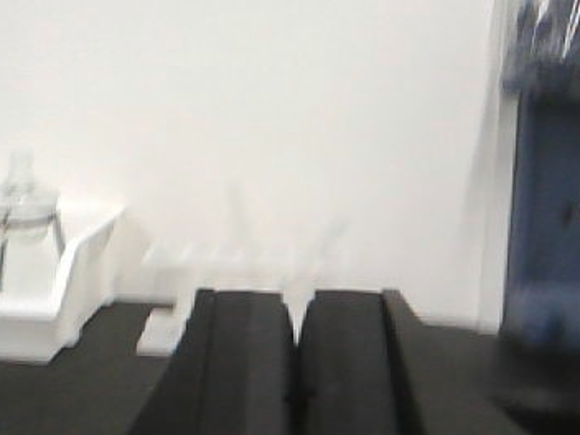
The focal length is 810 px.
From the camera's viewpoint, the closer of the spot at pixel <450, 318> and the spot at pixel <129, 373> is the spot at pixel <129, 373>.
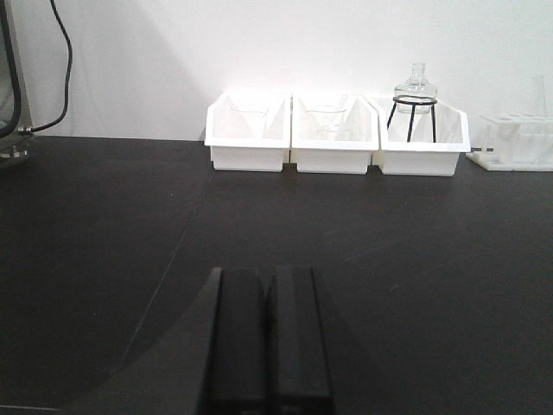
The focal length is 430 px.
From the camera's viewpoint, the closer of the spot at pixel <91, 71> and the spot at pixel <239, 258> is the spot at pixel <239, 258>.
